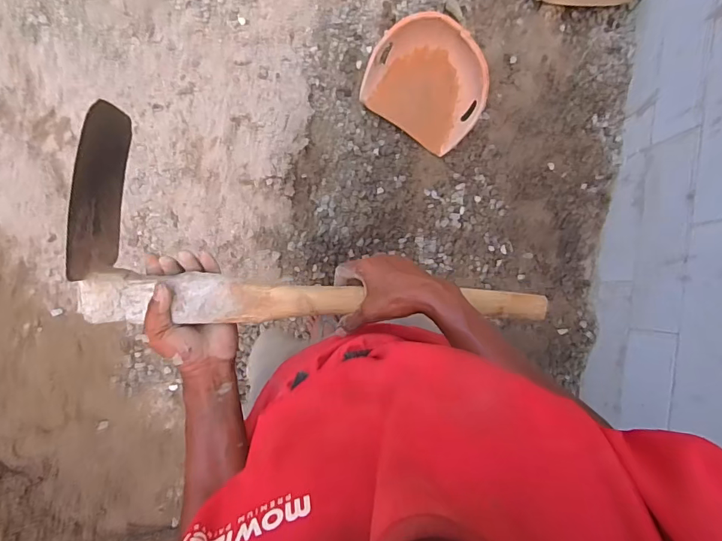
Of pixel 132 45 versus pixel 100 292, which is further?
pixel 132 45

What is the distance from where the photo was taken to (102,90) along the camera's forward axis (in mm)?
1263

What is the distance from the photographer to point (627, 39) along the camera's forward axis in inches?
60.86

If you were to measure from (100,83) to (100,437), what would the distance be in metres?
1.055

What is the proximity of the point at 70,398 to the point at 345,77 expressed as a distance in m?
1.339

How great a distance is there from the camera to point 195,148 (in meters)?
1.275

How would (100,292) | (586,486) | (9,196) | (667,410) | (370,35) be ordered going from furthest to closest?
1. (370,35)
2. (9,196)
3. (667,410)
4. (100,292)
5. (586,486)

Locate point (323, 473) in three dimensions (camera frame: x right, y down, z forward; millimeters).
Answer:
(-24, 132, 286)

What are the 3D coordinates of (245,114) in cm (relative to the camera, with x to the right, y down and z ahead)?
(-33.7, -45.3, 130.0)

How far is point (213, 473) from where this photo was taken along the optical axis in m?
0.472

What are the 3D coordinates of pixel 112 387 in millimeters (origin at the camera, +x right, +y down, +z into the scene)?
(-775, 367, 1386)

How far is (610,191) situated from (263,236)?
116.9 centimetres

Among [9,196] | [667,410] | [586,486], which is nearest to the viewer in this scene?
[586,486]

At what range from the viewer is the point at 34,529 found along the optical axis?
1286 mm

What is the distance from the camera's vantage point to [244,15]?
137.9cm

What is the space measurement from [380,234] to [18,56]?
1.157 metres

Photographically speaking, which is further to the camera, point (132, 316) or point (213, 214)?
point (213, 214)

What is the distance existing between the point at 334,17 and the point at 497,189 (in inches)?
31.04

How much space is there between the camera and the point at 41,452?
4.410ft

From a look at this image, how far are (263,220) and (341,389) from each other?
98.1 centimetres

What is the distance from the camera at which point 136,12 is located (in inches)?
51.27

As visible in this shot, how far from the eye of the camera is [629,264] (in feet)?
4.633

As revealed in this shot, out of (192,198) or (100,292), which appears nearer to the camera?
(100,292)
